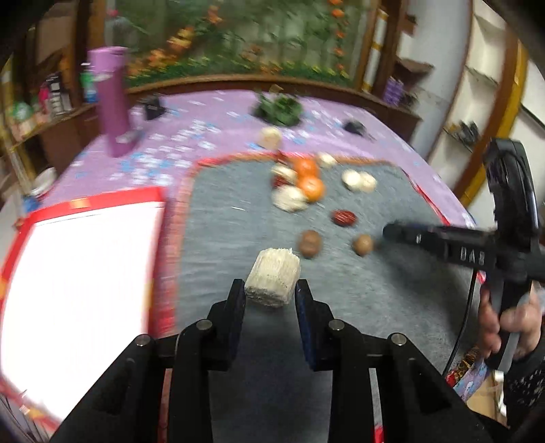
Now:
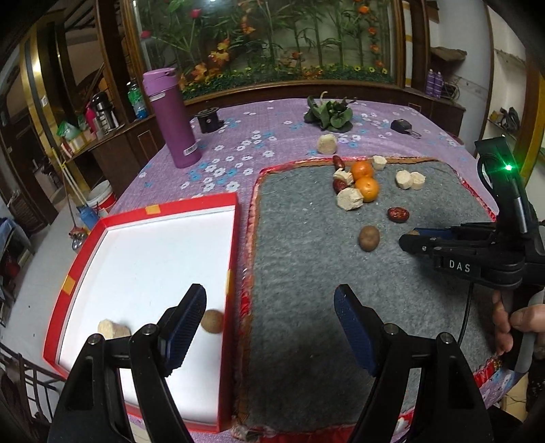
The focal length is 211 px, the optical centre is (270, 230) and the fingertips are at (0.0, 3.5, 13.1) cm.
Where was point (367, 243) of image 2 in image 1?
[307, 249]
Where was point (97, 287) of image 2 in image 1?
[22, 287]
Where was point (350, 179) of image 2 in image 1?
[292, 176]
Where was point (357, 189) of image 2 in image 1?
[299, 188]
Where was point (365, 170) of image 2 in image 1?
[310, 168]
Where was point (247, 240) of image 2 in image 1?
[169, 242]
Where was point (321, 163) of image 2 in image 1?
[261, 158]
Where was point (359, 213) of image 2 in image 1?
[300, 215]
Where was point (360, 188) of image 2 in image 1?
[302, 187]
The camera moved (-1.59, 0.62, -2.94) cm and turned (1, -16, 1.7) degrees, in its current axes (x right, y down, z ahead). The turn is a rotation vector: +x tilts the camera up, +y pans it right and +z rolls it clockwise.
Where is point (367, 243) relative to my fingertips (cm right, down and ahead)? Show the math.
Same point in image 1: (307, 249)
Lens distortion: small
Without the rotation = (307, 249) rotated by (-1, 16, -1.7) degrees = (373, 253)
Shift in y = 253 - 243 = 10 px
Pixels from centre = 253 - 230 = 23 px
Depth = (focal length * move down - pixels from centre * move ahead) / shift = (211 * 0.62 - 23 * (-2.94)) / 10 = (130.82 - (-67.62)) / 10 = 198.44 / 10 = 19.8 cm
Right of the camera ~ 9.9 cm
Down from the camera ~ 1.3 cm
From the fingertips = (right, down, depth) - fingertips = (9.9, 1.3, 19.8) - (0.0, 3.5, 13.1) = (9.9, -2.2, 6.7) cm
If I closed now, would that point be between the fingertips? no
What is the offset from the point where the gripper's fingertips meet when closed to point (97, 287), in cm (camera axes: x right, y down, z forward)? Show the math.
Same point in image 1: (22, 287)
Lens distortion: too large to triangulate
Depth by eye ~ 21.1 cm
Right of the camera ~ -24.0 cm
Down from the camera ~ 7.9 cm
From the fingertips = (right, down, depth) - fingertips = (-24.0, 7.9, 21.1) - (0.0, 3.5, 13.1) = (-24.0, 4.4, 8.0) cm
If I closed now, would that point be between the fingertips? no
